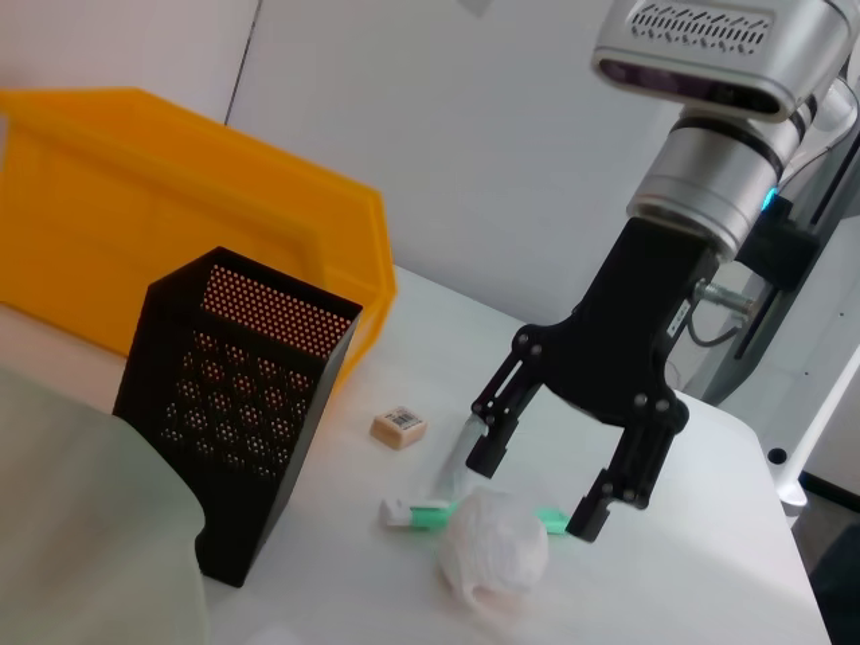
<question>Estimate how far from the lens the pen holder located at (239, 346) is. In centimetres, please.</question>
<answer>30.6 centimetres</answer>
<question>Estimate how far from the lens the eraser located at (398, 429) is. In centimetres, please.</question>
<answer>48.9 centimetres</answer>
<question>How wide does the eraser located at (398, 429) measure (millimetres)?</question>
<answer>32 millimetres</answer>
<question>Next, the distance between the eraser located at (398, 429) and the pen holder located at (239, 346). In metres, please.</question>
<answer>0.199 metres</answer>
